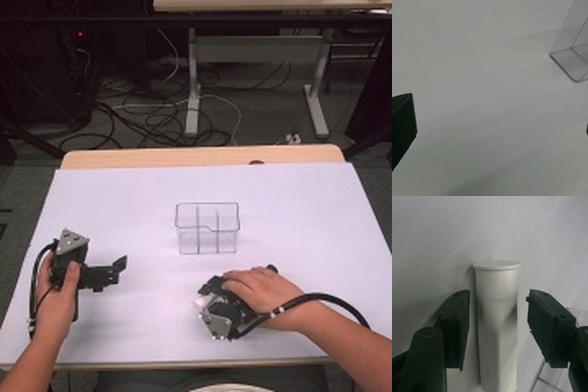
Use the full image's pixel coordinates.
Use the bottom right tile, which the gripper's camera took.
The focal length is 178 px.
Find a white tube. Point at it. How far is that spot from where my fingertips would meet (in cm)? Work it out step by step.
Where the fingertips would meet: pixel (497, 304), depth ~ 11.2 cm
White tube: pixel (497, 319), depth ~ 8.8 cm
Forward = object depth - fingertip depth = 8.8 - 11.2 = -2.4 cm
Right of the fingertips ~ -0.2 cm
Down from the fingertips ~ 0.6 cm
Total distance = sqrt(forward**2 + right**2 + down**2) = sqrt((-2.4)**2 + (-0.2)**2 + 0.6**2) = 2.5 cm
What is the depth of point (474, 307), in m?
0.104
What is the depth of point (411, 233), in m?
0.083
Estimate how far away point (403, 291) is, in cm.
8.4
